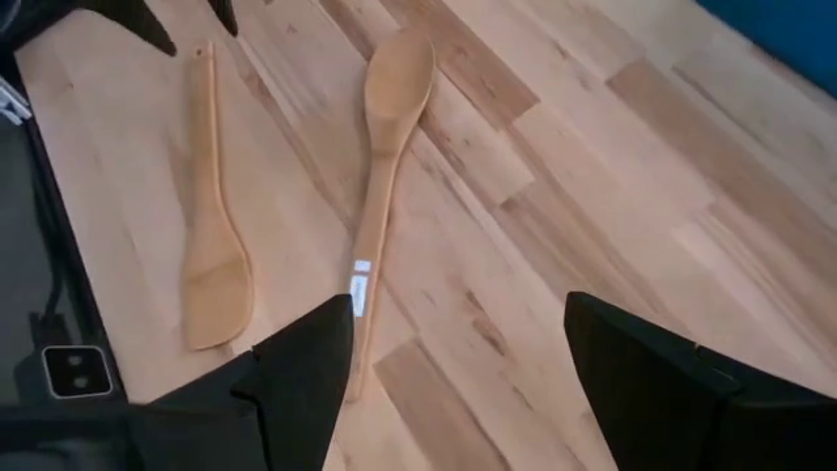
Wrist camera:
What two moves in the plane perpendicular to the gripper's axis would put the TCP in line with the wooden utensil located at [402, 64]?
3.2 centimetres to the left / 6.5 centimetres up
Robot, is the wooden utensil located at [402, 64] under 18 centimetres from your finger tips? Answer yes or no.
no
